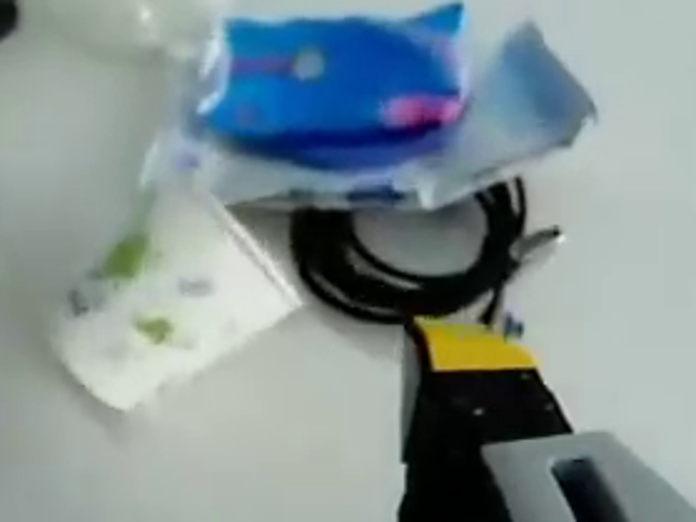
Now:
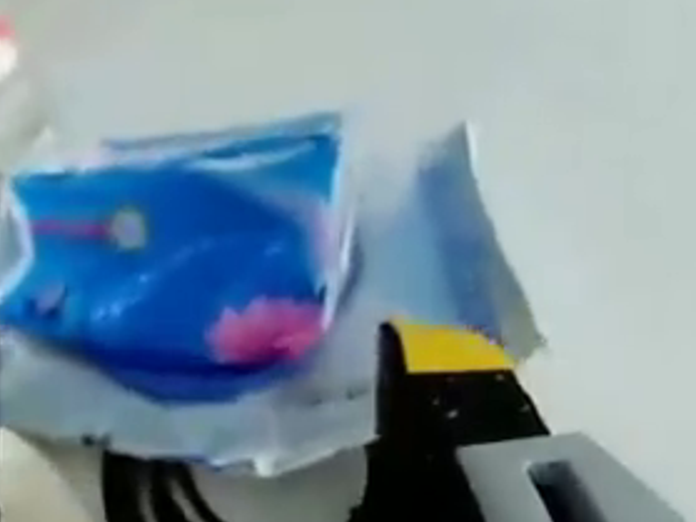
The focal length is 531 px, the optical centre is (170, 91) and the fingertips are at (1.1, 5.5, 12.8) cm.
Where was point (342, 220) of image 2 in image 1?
[464, 55]
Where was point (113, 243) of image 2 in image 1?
[296, 73]
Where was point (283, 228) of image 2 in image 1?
[426, 56]
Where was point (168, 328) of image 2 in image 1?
[350, 111]
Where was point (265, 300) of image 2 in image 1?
[419, 95]
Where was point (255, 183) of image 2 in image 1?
[406, 28]
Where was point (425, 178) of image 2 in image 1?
[511, 53]
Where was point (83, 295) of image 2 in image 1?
[279, 102]
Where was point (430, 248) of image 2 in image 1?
[522, 94]
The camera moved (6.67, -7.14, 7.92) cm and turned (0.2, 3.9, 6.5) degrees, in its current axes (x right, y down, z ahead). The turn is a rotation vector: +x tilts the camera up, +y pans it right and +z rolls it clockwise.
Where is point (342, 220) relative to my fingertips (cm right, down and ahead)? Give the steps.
Same point in image 1: (464, 55)
Lens distortion: too large to triangulate
Depth ≈ 14.5 cm
Right of the camera ≈ 5.0 cm
Down from the camera ≈ 3.8 cm
From the fingertips = (right, down, depth) - fingertips = (5.0, 3.8, 14.5) - (1.1, 5.5, 12.8) = (3.9, -1.7, 1.7) cm
Is that point where the fingertips would close? no
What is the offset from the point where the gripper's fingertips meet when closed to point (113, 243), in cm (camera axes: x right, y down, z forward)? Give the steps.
Same point in image 1: (296, 73)
Lens distortion: small
Without the rotation = (296, 73) rotated by (-0.2, -3.9, -6.5) degrees = (256, 63)
Parallax in y = 63 - 243 = -180 px
Pixels from centre = 63 - 91 = -28 px
Depth = (focal length · move down - pixels from centre · move ahead) / parallax = (531 · (-7.14) - (-28) · 7.92) / (-180) = (-3791.34 - (-221.76)) / (-180) = -3569.58 / (-180) = 19.8 cm
Right of the camera ≈ -2.2 cm
Down from the camera ≈ 5.9 cm
From the fingertips = (right, down, depth) - fingertips = (-2.2, 5.9, 19.8) - (1.1, 5.5, 12.8) = (-3.3, 0.4, 7.0) cm
Is that point where the fingertips would close? no
